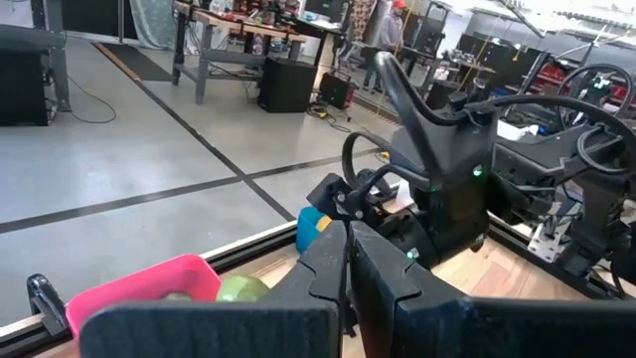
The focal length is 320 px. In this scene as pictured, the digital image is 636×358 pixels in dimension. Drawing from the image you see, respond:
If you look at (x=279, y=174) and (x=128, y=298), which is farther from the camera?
(x=279, y=174)

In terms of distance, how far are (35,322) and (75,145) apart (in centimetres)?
232.5

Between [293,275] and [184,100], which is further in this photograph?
[184,100]

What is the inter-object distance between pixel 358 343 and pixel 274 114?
11.455 feet

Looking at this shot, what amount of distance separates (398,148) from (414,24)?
5327mm

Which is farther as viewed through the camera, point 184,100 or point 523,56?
point 523,56

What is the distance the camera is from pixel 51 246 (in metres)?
1.414

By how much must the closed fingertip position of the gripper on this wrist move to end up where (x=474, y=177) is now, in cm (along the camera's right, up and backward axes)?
(9.9, 2.2, -11.6)

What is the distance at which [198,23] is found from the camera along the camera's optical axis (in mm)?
3688

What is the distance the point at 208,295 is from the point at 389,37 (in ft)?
16.916

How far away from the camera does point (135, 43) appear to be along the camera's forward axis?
15.370 feet

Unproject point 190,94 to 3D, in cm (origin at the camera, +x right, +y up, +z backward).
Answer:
(-143.8, 96.0, -355.2)

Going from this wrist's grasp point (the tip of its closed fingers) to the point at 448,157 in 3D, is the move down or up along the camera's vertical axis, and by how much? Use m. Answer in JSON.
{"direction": "up", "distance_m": 0.035}

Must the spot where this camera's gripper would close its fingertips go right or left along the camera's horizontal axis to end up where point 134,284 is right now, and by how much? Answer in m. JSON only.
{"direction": "left", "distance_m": 0.201}

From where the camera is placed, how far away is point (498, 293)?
0.560 m

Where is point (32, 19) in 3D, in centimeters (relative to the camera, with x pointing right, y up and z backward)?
(-224.3, 126.4, -248.9)

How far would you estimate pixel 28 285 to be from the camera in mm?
312

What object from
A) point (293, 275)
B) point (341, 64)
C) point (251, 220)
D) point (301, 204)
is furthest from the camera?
point (341, 64)

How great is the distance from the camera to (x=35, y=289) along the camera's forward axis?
12.09 inches

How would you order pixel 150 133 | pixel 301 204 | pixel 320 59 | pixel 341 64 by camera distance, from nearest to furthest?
pixel 301 204, pixel 150 133, pixel 320 59, pixel 341 64

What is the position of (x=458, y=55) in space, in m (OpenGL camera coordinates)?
(2.130, 1.942, -4.914)

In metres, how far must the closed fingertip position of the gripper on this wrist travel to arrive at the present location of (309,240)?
0.376

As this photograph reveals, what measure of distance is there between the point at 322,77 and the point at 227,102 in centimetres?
147.8

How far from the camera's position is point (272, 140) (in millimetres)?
3088

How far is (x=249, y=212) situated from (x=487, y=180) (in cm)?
187.7

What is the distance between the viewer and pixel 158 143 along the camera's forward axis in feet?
8.027

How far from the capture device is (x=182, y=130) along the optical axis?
2.756 meters
